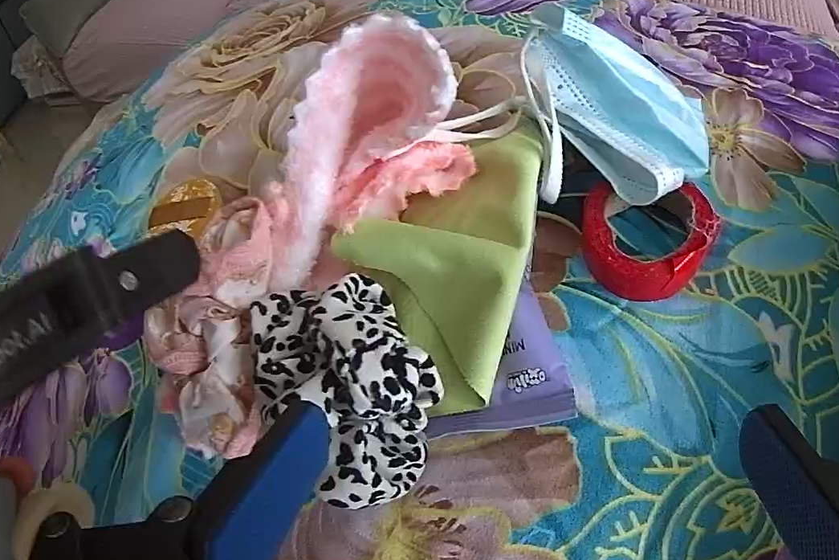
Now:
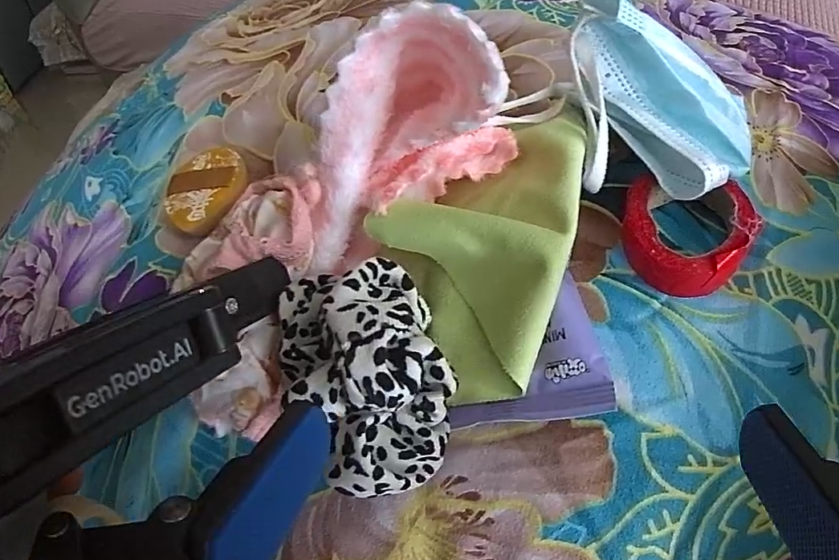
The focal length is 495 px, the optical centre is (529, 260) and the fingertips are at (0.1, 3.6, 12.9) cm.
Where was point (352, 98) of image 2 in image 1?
[319, 115]
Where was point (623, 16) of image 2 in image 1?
[568, 28]
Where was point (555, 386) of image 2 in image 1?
[517, 396]
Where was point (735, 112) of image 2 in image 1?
[689, 114]
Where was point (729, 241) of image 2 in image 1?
[687, 243]
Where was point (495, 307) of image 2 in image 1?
[456, 322]
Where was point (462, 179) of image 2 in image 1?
[422, 194]
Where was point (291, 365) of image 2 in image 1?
[267, 380]
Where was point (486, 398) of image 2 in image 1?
[453, 409]
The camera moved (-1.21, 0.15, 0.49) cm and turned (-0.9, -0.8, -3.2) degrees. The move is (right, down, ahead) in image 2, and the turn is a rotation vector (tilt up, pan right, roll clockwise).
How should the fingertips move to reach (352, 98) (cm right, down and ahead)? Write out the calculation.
In image 1: (319, 115)
Lens distortion: too large to triangulate
Estimated depth ≈ 15.8 cm
Right of the camera ≈ -6.2 cm
Down from the camera ≈ -5.7 cm
Offset = (right, down, depth) − fingertips = (-6.2, -5.7, 15.8) − (0.1, 3.6, 12.9) = (-6.3, -9.3, 2.9) cm
Would closing now pinch that exact spot? no
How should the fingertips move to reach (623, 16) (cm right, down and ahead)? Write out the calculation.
In image 1: (568, 28)
Lens distortion: too large to triangulate
Estimated depth ≈ 15.6 cm
Right of the camera ≈ 3.3 cm
Down from the camera ≈ -8.6 cm
Offset = (right, down, depth) − fingertips = (3.3, -8.6, 15.6) − (0.1, 3.6, 12.9) = (3.2, -12.2, 2.7) cm
Would closing now pinch that exact spot? no
